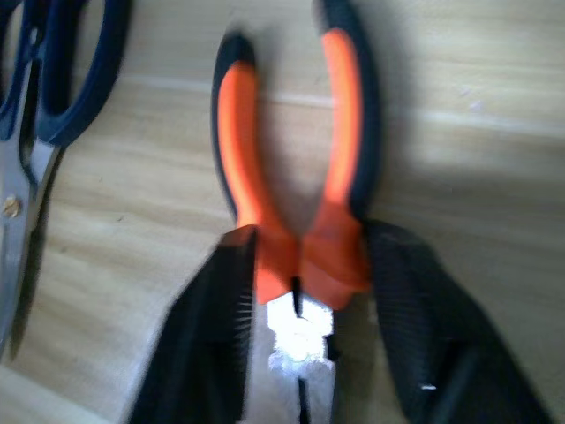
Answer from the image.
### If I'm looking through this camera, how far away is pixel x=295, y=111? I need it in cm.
12.2

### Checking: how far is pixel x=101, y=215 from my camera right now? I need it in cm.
15.1

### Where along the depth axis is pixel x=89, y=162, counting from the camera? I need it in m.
0.156

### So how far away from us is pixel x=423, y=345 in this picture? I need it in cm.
6.3

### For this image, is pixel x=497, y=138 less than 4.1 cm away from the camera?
no

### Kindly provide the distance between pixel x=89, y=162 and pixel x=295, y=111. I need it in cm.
9.8

